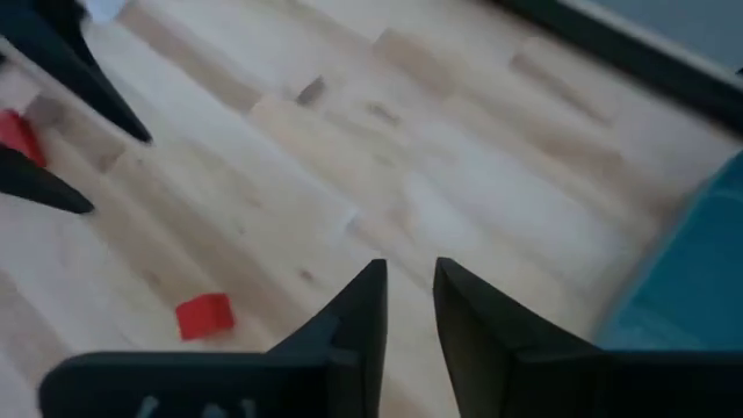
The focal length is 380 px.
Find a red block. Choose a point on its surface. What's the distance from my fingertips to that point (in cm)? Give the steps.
Where the fingertips would meet: pixel (412, 276), depth ≈ 10.9 cm
Red block: pixel (204, 315), depth ≈ 29.7 cm
Ahead = object depth - fingertip depth = 29.7 - 10.9 = 18.8 cm
Right of the fingertips ≈ -14.5 cm
Down from the fingertips ≈ 6.3 cm
Distance = √(ahead² + right² + down²) = √(18.8² + (-14.5)² + 6.3²) = 24.6 cm
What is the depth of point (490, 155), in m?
0.32
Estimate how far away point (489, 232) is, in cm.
30.6
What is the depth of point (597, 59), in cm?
32.4
